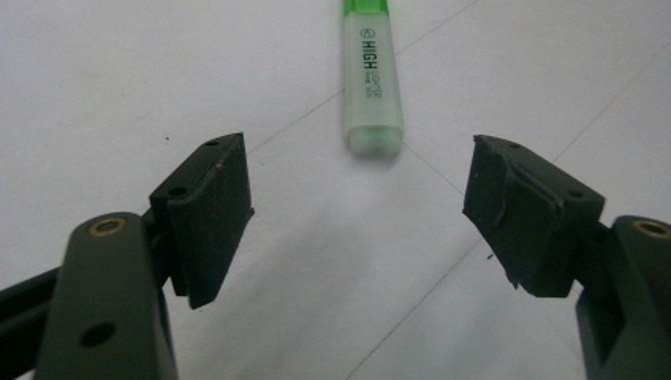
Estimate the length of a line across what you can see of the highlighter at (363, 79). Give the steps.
Actual span ≈ 2.5 cm
Edges: (342, 80), (396, 79)
Apparent span = √((396 − 342)² + (80 − 79)²) = 54 px
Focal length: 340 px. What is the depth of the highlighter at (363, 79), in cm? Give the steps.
Distance = focal length × actual span / apparent span = 340 × 2.5 / 54 = 15.7 cm
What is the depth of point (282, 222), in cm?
13.8
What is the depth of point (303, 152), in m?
0.153
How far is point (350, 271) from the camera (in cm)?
12.9
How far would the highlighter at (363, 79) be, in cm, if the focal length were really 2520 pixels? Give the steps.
Distance = focal length × actual span / apparent span = 2520 × 2.5 / 54 = 116.7 cm
